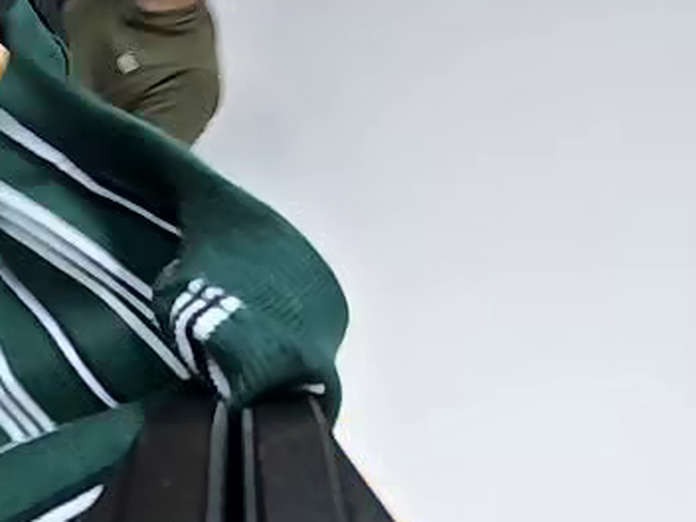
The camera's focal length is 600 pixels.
Estimate the distance that separates the spot at (121,362) and the spot at (143,517).
(A) 3 cm
(B) 5 cm

(B)

Distance of the spot at (159,515) from the lens?
(A) 4 cm
(B) 6 cm

(B)

Looking at this photo, what's the depth of the spot at (250,297)?
(A) 9 cm
(B) 4 cm
(C) 20 cm

(A)

Please identify which of the spot at (214,360) and the spot at (143,517) is nearest the camera.
(A) the spot at (214,360)
(B) the spot at (143,517)

(B)

For this image, determine the depth of the spot at (34,309).
(A) 11 cm
(B) 7 cm

(A)

How far apart, point to point, are the spot at (34,309) and the spot at (159,515)?
(A) 7 cm
(B) 3 cm

(A)

